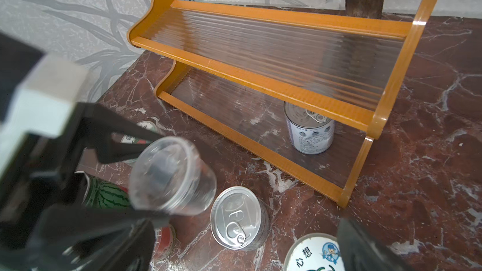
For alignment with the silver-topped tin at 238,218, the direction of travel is left.
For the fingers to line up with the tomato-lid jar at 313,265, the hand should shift 6.9 centimetres to the right.
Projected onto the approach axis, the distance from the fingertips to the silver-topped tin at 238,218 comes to 12.1 centimetres.
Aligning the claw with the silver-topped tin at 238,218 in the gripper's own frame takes 1.0 centimetres to the left and 15.3 centimetres down.
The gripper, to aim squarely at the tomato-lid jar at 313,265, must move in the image down.
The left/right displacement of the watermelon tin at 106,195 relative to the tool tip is 23.5 centimetres to the left.
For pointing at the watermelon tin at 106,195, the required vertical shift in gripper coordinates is down.
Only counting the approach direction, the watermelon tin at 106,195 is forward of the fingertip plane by 17.3 centimetres.
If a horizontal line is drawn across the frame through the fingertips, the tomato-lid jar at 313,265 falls below it.
